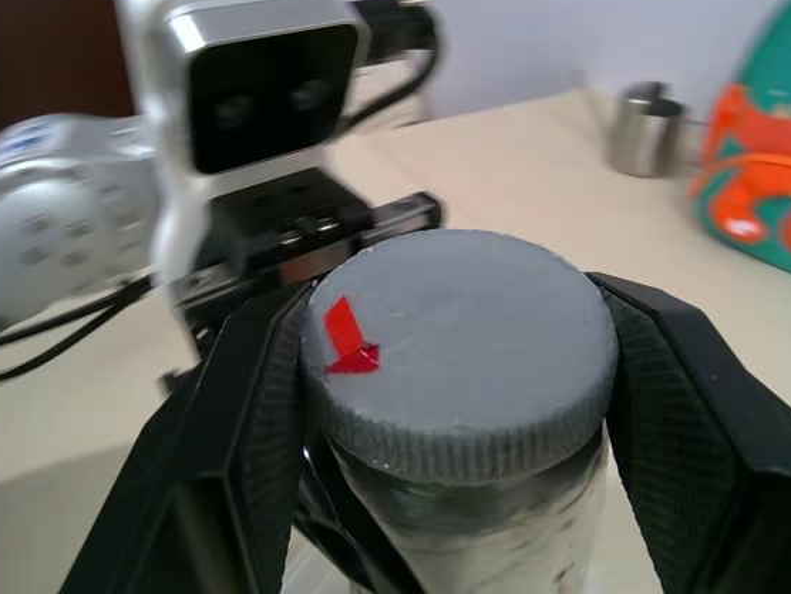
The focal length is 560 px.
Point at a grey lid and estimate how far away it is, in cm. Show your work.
Location: (490, 386)
Edge pixels: (303, 356), (616, 356)
Span in the image = 616 − 303 = 313 px
Physical span ≈ 4.4 cm
Distance from the camera = focal length × physical span / span in the image = 560 × 4.4 / 313 = 7.9 cm
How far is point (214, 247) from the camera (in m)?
0.148
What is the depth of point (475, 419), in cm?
7.0
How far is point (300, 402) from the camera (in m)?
0.083
